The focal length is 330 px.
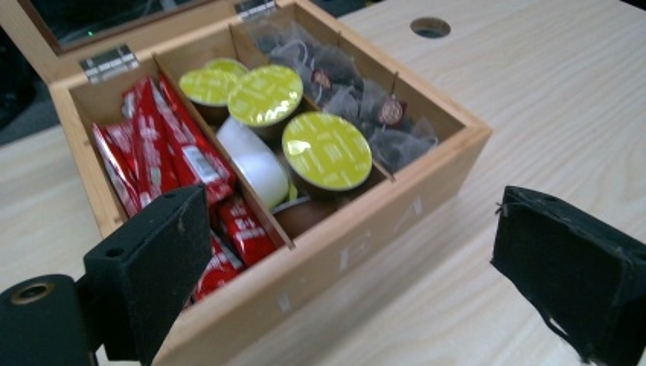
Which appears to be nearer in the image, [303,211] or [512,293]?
[303,211]

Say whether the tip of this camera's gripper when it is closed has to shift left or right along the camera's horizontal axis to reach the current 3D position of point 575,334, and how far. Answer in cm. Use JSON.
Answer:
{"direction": "right", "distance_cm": 4.5}

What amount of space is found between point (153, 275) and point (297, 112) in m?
0.169

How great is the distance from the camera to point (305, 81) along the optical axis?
0.263m

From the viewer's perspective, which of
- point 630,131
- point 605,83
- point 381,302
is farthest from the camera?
point 605,83

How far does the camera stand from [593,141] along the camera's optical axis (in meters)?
0.303

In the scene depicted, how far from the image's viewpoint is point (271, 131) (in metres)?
0.226

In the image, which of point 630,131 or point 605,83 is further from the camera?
point 605,83

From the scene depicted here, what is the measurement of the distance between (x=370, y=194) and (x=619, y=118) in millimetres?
301

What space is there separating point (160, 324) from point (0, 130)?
163.6 cm

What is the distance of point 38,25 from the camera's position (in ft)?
0.781

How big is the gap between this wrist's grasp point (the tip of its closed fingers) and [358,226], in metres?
0.071

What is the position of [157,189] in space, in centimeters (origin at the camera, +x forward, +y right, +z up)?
(18.4, -9.2, -0.4)

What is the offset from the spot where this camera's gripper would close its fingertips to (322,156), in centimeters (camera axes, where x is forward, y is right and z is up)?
(7.2, -1.0, 2.3)

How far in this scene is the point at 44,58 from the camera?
9.62 inches

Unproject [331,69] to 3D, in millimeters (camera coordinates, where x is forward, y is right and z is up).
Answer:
(277, 7, 95)

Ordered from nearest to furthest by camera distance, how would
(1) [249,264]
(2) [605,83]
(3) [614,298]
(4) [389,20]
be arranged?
(3) [614,298]
(1) [249,264]
(2) [605,83]
(4) [389,20]

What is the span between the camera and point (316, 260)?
0.579 feet

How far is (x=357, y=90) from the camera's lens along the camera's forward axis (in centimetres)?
27.1

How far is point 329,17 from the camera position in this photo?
294 millimetres

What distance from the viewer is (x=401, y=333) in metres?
0.214

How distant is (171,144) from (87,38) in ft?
0.432

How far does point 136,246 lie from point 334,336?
0.584 ft

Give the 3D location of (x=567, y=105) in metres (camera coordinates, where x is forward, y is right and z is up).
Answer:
(0.330, 0.246, 0.078)

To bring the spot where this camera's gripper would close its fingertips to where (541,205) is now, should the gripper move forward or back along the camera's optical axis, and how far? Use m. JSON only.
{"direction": "back", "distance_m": 0.033}

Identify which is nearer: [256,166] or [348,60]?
[256,166]

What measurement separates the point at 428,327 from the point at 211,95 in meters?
0.231
